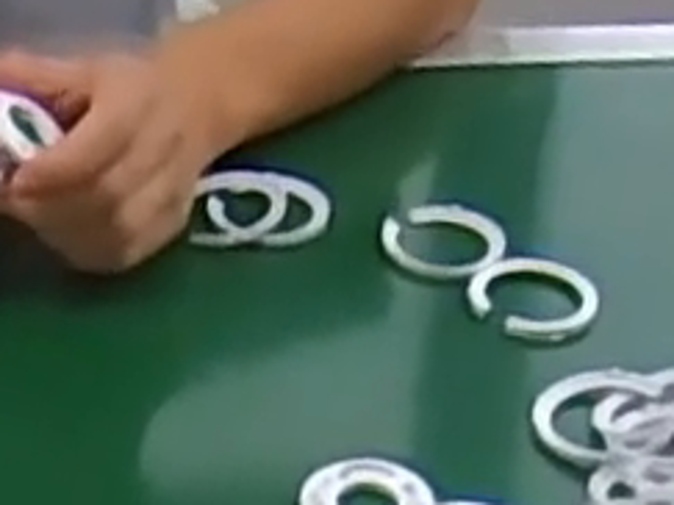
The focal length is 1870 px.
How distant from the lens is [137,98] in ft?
2.317

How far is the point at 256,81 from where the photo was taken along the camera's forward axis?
0.802 m

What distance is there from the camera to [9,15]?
978 mm

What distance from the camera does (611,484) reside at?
0.637 meters

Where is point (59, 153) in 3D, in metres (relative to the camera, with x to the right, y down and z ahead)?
(-0.102, -0.036, 0.686)

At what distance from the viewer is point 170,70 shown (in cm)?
73.7

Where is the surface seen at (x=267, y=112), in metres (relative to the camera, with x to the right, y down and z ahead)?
(-0.031, -0.062, 0.820)

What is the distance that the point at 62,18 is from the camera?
38.57 inches

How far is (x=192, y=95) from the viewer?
0.749 metres

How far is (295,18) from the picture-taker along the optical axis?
0.809 meters

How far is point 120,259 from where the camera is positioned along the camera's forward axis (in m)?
0.712
